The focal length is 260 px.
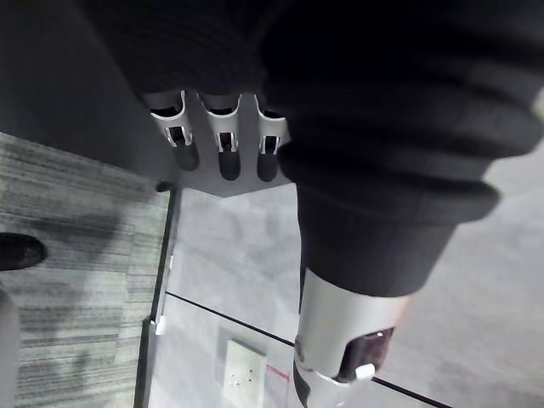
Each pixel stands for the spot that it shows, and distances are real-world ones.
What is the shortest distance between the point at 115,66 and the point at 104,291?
581 millimetres

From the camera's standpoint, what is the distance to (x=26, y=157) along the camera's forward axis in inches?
20.09

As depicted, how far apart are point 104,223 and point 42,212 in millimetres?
111

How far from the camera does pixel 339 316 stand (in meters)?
0.065

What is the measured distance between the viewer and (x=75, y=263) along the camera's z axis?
562 mm

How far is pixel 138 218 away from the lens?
65.2 cm

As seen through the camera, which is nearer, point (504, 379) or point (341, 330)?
point (341, 330)

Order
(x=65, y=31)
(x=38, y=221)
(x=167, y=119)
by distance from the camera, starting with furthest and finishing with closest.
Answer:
(x=38, y=221) > (x=65, y=31) > (x=167, y=119)

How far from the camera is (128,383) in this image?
24.96 inches

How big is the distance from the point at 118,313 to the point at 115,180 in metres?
0.320

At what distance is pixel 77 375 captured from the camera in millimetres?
562

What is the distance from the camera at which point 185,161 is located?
5.60 inches

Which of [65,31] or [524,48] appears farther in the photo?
[65,31]

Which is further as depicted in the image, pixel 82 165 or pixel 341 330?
pixel 82 165

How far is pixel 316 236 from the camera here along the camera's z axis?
60 millimetres

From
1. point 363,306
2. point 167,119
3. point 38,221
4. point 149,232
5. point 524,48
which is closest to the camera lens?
point 524,48

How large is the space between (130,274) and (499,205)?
2.345 feet

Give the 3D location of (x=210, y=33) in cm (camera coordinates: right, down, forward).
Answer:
(-1.3, -3.2, 4.7)

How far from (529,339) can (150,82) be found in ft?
0.958

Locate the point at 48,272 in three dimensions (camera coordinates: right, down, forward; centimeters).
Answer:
(-47.8, 12.6, 53.0)

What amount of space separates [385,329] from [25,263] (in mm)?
663

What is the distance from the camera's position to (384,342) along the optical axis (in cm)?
7.2

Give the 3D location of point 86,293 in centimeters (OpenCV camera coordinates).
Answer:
(-43.2, 18.4, 57.5)
